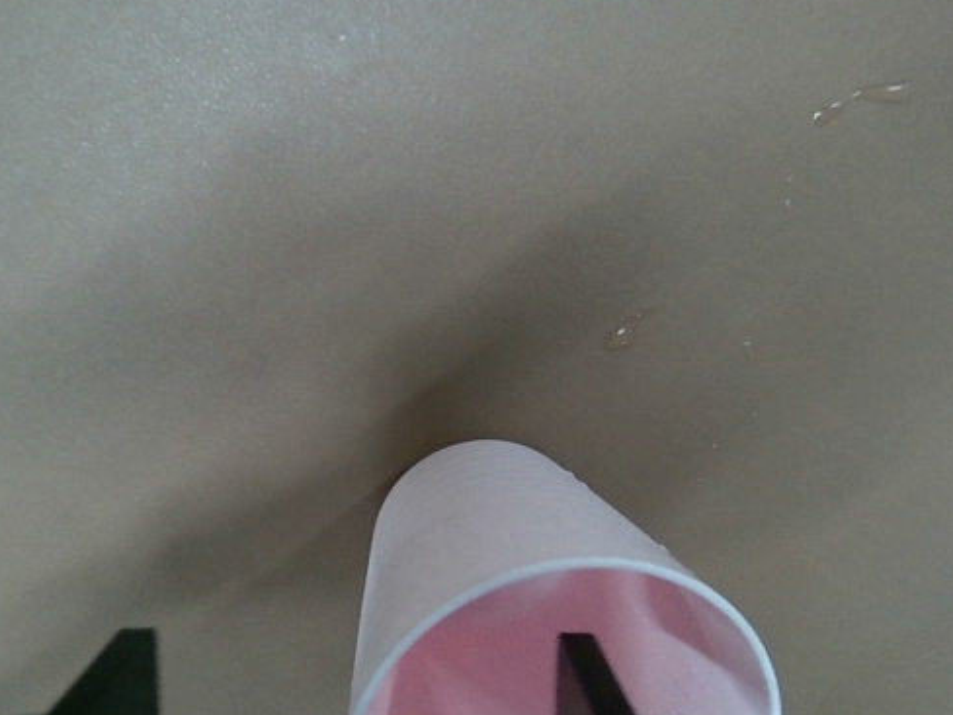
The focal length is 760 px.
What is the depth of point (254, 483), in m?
0.20
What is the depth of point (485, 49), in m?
0.17
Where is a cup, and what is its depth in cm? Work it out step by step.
Pixel: (498, 555)
Edges: (358, 634), (756, 634)
Size in the image = 756 - 358 = 398 px
Real size ≈ 6.8 cm
Depth = focal length * real size / size in the image = 760 * 6.8 / 398 = 13.0 cm
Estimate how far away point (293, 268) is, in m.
0.18
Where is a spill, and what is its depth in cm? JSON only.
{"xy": [893, 92], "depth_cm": 18.7}
